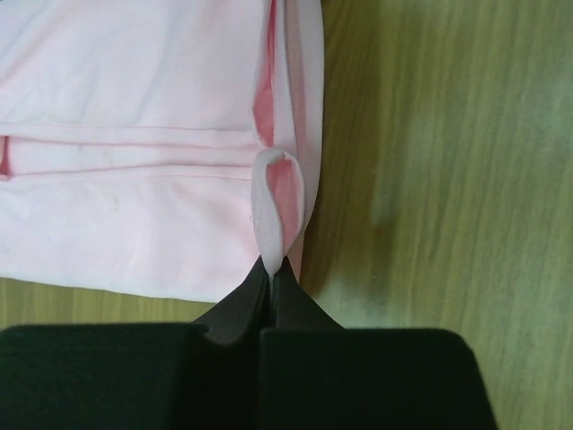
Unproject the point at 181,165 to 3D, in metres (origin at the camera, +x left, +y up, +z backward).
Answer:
(0.070, 0.035, -0.226)

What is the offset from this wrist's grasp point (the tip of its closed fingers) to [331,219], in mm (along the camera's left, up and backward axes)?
(-30, 18, -48)

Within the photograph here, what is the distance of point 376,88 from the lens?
18.2 centimetres

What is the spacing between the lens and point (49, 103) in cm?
28.1

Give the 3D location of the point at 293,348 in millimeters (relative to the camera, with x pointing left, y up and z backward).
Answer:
(0, -12, -32)

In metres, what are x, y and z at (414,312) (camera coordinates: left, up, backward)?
(-0.065, -0.048, -0.182)

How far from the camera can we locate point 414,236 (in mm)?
180

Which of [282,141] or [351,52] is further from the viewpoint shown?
[351,52]

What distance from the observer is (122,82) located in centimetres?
24.8

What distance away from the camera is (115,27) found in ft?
0.812

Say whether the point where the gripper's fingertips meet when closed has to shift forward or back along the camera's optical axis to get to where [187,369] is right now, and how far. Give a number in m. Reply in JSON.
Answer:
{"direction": "back", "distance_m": 0.113}

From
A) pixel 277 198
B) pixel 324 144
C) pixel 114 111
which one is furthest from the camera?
pixel 114 111

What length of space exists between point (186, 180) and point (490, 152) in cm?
17.1

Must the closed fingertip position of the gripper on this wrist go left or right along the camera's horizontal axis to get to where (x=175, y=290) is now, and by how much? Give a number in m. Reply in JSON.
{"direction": "left", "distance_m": 0.071}

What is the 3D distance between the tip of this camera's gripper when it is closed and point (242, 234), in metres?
0.065

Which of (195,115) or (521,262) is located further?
(195,115)

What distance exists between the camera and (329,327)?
8.2cm

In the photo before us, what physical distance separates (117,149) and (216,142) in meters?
0.090

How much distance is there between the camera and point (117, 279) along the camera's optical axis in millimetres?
263

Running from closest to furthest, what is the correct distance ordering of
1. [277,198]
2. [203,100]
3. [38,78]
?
[277,198], [203,100], [38,78]

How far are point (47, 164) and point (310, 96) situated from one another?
250 millimetres

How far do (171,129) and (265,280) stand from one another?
0.158 metres

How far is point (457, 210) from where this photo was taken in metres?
0.171

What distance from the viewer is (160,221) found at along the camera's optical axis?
23.9 cm

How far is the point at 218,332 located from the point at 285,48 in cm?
12.4

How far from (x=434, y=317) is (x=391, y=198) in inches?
2.55
